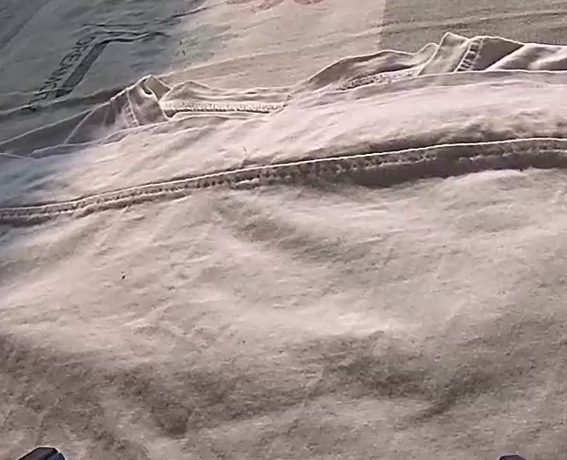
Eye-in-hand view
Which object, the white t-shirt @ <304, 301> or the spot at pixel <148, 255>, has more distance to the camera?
the spot at pixel <148, 255>
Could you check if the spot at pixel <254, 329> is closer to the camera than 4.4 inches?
no
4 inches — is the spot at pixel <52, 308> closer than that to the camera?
no
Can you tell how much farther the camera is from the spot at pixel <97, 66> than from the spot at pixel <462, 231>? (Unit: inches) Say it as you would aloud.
eight inches
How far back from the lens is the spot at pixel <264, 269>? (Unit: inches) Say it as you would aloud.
nine inches
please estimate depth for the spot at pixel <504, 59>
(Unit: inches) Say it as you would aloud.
twelve inches
